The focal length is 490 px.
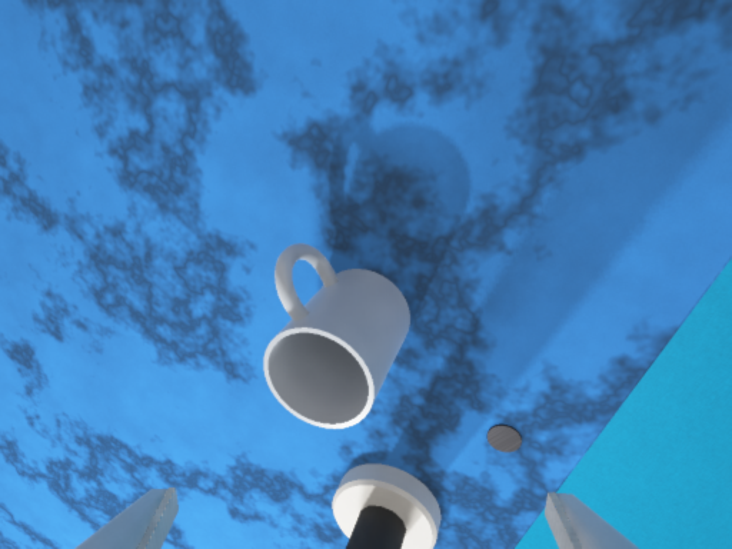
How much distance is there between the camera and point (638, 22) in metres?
0.23

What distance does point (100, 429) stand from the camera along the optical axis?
0.51 metres

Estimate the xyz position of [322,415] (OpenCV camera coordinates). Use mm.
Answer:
(-26, 85, 293)

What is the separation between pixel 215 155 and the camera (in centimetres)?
33.0

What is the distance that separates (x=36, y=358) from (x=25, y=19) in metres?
0.32

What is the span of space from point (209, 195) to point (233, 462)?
0.26 metres

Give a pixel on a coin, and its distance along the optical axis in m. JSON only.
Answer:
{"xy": [503, 438], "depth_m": 0.345}

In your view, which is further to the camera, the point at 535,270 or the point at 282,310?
the point at 282,310

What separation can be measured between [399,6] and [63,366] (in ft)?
1.51

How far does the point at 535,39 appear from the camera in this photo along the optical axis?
243mm

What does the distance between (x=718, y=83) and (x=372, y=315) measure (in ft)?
0.68

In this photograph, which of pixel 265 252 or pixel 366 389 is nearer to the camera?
pixel 366 389

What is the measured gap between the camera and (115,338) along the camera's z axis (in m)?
0.44

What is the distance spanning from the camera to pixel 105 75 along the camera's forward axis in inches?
13.10

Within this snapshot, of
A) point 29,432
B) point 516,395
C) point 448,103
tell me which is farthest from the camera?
point 29,432

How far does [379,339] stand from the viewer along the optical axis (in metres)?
0.28

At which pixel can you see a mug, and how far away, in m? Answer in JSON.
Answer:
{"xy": [318, 360], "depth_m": 0.330}

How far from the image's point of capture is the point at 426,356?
1.118 feet

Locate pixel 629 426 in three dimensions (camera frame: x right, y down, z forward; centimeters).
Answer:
(61.5, 35.5, 113.0)
